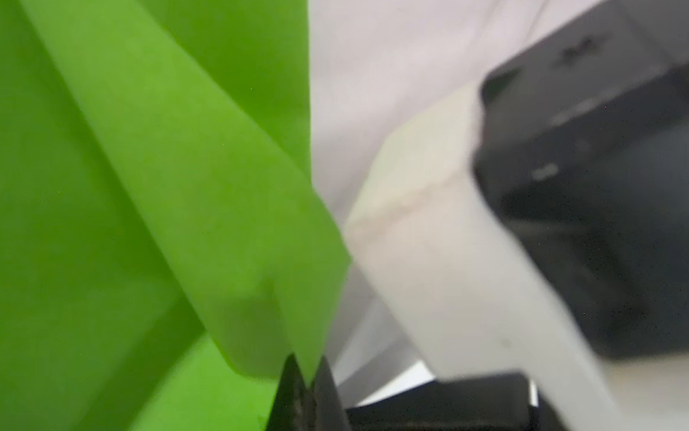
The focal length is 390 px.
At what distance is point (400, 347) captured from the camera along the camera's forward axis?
163 mm

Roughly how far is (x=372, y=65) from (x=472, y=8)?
1.79 inches

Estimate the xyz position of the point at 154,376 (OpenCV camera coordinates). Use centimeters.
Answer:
(-5.3, 4.1, 11.1)

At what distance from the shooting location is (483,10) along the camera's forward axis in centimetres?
13.6

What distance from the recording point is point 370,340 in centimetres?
15.3

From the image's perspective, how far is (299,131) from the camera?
111mm

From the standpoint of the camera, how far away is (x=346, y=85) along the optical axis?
115 mm

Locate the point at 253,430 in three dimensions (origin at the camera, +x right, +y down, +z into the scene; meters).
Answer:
(-0.030, 0.062, 0.132)

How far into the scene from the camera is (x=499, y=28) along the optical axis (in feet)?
0.467

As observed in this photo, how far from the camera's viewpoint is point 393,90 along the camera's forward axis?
12.4cm

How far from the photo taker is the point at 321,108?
0.113 meters

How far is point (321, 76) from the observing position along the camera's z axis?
0.109 meters

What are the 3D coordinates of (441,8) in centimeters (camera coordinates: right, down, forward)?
(3.2, -6.4, 12.5)
